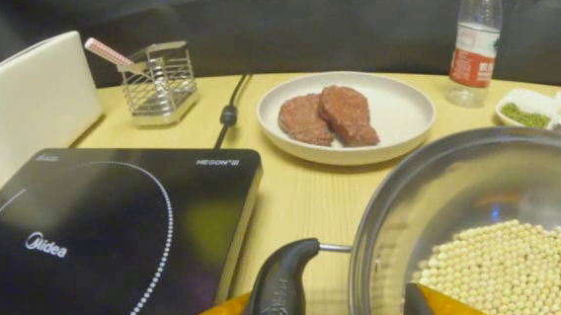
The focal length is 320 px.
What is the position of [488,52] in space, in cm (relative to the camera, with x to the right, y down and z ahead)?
(27.8, -16.6, 34.1)

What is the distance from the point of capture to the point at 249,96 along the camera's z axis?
1.628 ft

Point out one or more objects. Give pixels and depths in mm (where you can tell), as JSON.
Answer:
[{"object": "induction cooktop", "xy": [92, 257], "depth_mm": 174}, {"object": "pot", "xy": [536, 272], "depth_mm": 158}, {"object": "toaster", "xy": [23, 104]}, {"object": "wire caddy", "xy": [159, 84]}]

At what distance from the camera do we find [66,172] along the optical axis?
0.263 metres

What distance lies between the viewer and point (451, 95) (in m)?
0.413

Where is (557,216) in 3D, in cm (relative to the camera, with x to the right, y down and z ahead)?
(23.0, 5.9, 18.5)

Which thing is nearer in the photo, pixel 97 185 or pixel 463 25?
pixel 97 185

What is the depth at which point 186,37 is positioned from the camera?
553 millimetres

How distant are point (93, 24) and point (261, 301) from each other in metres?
0.691

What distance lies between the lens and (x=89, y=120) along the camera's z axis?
451 millimetres

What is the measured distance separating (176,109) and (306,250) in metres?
0.361

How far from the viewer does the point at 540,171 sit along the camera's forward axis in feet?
0.628

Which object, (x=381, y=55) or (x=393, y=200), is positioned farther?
(x=381, y=55)

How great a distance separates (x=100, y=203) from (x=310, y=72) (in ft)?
1.526

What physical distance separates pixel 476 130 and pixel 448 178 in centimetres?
4.7

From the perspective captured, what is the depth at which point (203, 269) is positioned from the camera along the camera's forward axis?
0.167m

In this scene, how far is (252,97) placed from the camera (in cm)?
49.2

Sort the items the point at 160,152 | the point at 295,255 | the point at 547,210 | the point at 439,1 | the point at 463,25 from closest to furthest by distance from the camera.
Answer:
the point at 295,255 → the point at 547,210 → the point at 160,152 → the point at 463,25 → the point at 439,1
